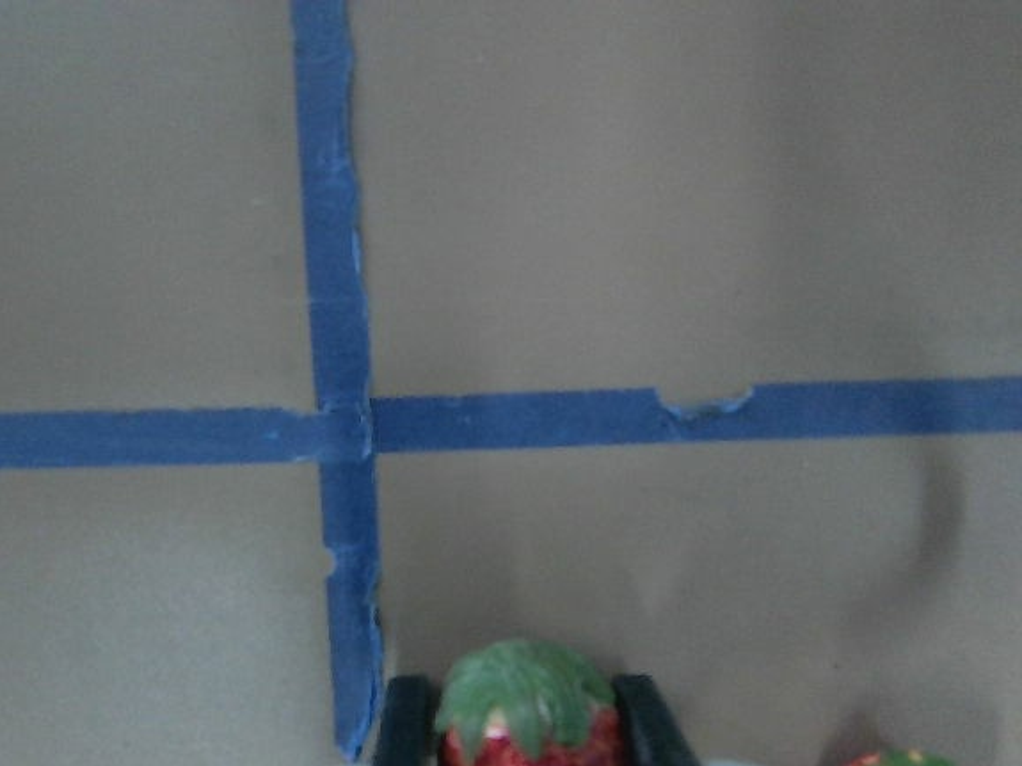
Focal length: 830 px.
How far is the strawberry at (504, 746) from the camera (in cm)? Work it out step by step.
True size ~ 3.0 cm
Opposite edges: (439, 746), (622, 746)
Size in the image = 622 - 439 = 183 px
Depth = focal length * true size / size in the image = 830 * 3.0 / 183 = 13.6 cm
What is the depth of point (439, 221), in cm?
13.6
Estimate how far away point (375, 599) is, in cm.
14.8
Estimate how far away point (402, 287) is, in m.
0.138
